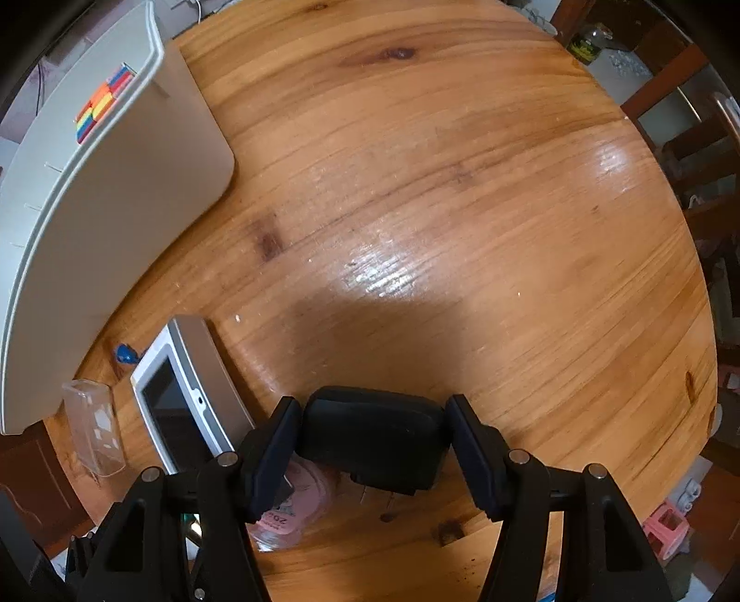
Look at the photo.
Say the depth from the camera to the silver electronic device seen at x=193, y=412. 9.1 centimeters
